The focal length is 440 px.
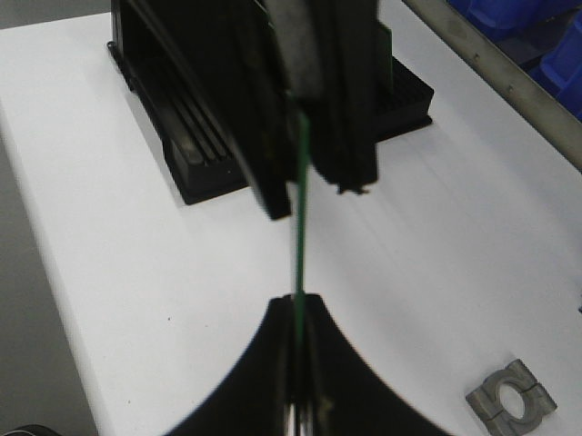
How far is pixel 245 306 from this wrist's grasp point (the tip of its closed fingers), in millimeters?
210

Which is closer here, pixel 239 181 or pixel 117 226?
pixel 117 226

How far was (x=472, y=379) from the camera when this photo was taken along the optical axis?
0.32 metres

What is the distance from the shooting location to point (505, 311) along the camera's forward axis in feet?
1.16

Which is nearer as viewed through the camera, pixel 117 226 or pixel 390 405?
pixel 390 405

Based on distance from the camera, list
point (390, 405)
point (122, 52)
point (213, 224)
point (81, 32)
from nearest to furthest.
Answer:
1. point (390, 405)
2. point (213, 224)
3. point (122, 52)
4. point (81, 32)

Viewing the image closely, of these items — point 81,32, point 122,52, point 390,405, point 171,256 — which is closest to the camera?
point 390,405

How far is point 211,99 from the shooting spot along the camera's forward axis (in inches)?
3.16

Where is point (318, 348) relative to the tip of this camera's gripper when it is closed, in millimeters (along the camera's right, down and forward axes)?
(4, -5, -30)

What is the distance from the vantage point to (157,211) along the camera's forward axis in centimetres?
35.3

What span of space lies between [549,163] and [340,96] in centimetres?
44.8

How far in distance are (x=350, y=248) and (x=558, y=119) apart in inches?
10.69

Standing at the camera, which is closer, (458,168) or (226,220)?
(226,220)

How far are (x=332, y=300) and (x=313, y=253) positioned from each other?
41 mm

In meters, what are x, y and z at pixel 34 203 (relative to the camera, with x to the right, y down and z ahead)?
(-0.197, -0.004, 0.340)

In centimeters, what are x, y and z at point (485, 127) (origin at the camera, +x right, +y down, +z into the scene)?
(20.1, -8.5, 47.2)

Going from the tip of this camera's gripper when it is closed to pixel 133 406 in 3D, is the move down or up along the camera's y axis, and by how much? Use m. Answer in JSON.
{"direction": "down", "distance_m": 0.089}

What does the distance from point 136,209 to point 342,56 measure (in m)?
0.30

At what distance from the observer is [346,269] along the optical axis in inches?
13.85

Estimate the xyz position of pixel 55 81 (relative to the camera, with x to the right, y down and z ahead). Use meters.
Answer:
(-0.219, -0.117, 0.413)

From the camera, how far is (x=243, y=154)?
0.09 metres

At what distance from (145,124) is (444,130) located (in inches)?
11.57

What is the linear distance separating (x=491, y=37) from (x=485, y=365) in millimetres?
366

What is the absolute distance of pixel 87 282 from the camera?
0.31m

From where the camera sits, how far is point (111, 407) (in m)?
0.27

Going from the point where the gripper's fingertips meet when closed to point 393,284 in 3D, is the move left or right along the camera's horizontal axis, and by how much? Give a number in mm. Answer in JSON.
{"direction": "right", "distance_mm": 77}

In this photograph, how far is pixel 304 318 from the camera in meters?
0.10
